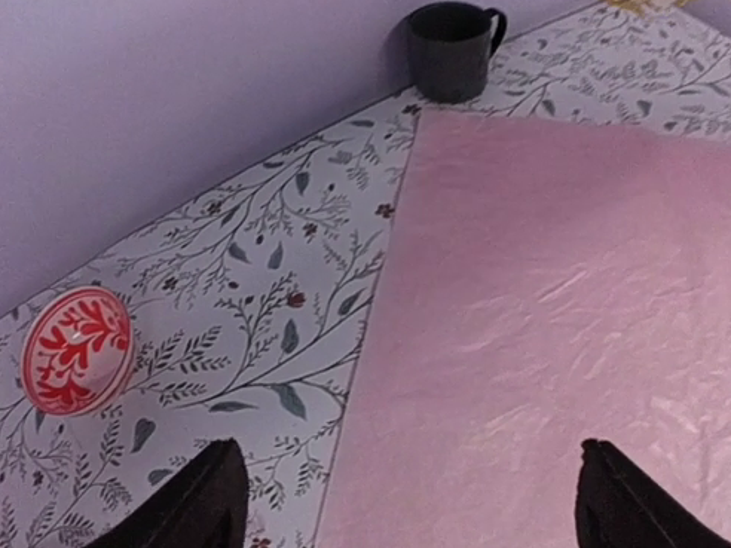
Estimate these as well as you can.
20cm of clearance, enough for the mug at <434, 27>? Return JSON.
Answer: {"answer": true}
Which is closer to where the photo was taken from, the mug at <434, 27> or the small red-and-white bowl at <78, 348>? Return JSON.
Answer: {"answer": "small red-and-white bowl"}
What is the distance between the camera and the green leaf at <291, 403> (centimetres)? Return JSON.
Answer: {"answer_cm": 35.7}
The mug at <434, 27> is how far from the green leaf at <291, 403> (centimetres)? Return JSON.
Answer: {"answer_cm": 41.7}
